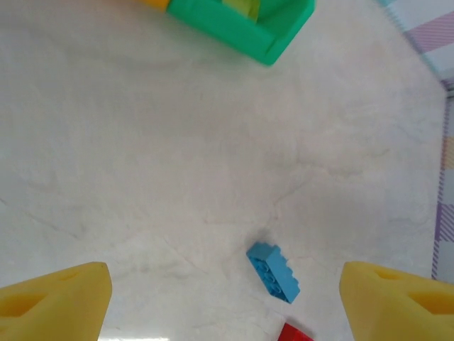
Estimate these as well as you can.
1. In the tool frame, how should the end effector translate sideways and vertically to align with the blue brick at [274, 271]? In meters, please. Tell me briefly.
Move the gripper 0.051 m right and 0.141 m down.
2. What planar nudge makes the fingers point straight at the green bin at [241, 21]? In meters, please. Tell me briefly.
Slide 0.016 m right and 0.084 m up.
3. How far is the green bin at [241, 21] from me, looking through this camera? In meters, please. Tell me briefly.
About 0.249 m.
